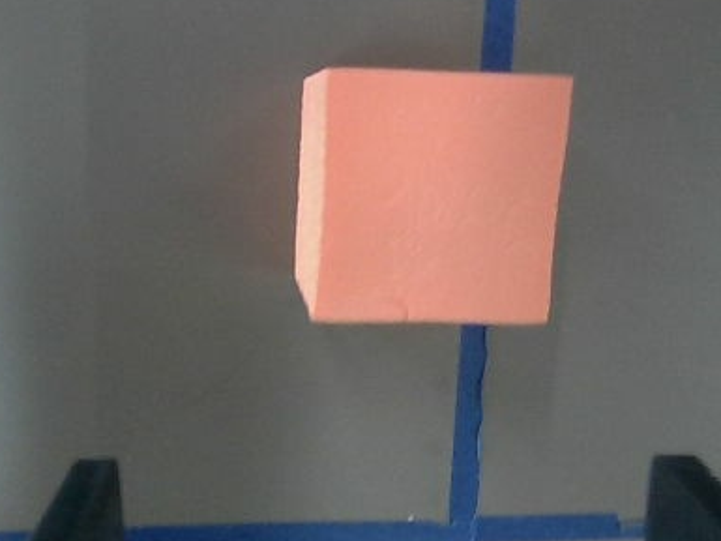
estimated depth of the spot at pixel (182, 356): 27.6 centimetres
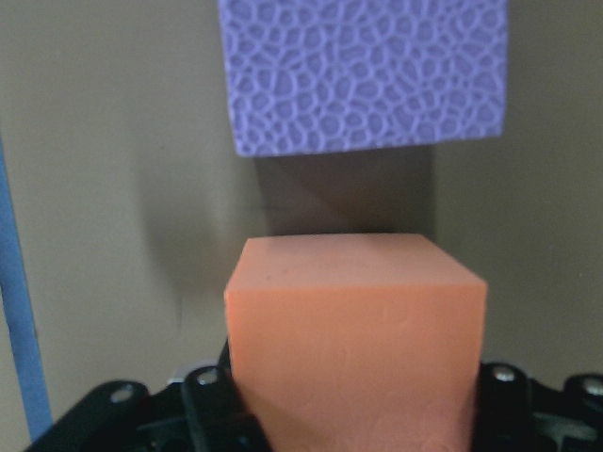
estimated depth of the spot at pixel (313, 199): 16.2 centimetres
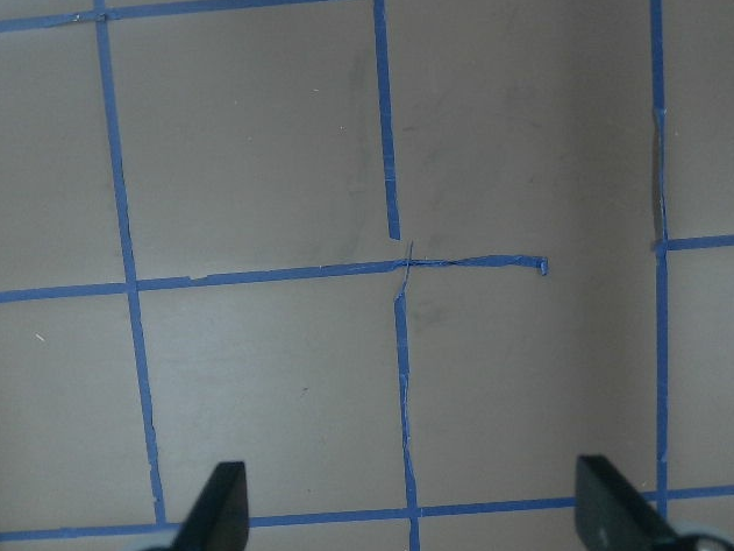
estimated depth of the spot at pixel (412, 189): 48.3 centimetres
